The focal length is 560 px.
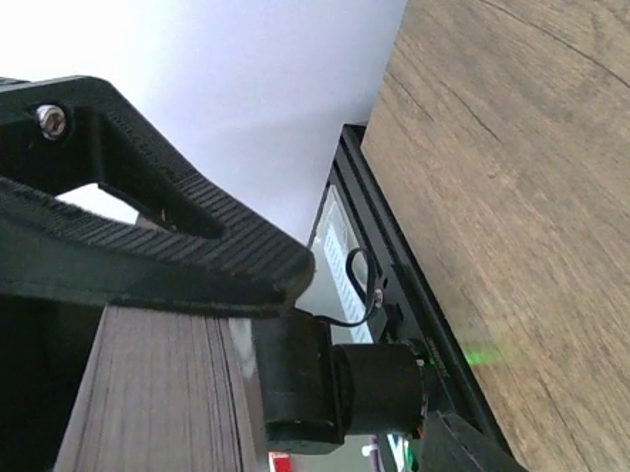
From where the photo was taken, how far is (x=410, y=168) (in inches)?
17.72

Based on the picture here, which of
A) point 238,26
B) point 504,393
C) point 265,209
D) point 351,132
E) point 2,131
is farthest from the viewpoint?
point 265,209

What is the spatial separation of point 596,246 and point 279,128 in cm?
39.2

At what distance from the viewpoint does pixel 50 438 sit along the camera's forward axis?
14.0 centimetres

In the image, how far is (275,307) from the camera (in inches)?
3.26

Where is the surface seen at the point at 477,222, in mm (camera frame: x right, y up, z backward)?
(102, 8, -357)

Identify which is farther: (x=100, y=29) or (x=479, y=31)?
(x=100, y=29)

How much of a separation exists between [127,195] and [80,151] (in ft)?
0.04

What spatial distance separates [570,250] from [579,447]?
93mm

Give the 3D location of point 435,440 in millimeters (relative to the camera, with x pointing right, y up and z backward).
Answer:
(19, -32, -87)

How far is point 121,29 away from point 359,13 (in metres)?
0.22

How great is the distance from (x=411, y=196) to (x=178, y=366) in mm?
389

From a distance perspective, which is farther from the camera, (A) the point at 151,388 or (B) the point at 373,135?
(B) the point at 373,135

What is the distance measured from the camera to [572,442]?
27.0cm

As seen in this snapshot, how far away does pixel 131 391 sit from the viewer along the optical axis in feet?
0.21

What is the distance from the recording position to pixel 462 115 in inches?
14.99

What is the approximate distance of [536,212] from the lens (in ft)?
1.00

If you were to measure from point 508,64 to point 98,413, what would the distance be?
0.33 meters

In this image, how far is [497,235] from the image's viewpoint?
1.106 ft

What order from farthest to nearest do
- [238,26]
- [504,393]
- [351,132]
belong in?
[351,132], [238,26], [504,393]

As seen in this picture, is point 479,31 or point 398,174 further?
point 398,174

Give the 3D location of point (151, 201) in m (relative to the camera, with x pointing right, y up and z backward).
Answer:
(-0.033, 0.007, -0.111)

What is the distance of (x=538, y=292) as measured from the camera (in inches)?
11.83
